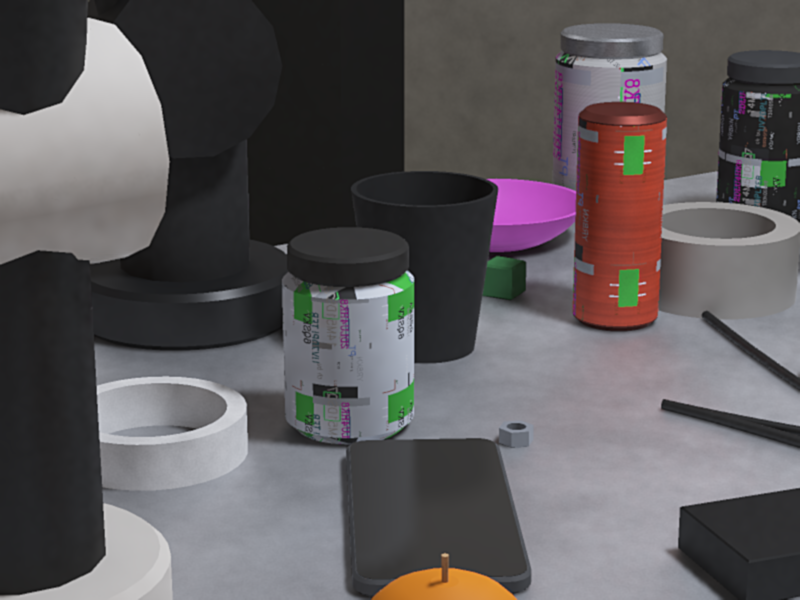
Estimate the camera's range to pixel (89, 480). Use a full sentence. The camera is separated from pixel (89, 480) by 69.7 cm.
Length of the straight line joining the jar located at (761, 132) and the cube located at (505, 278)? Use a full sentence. The estimated distance from the cube located at (505, 278) to the jar located at (761, 132) is 22.9 cm.
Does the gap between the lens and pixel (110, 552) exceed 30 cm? Yes.
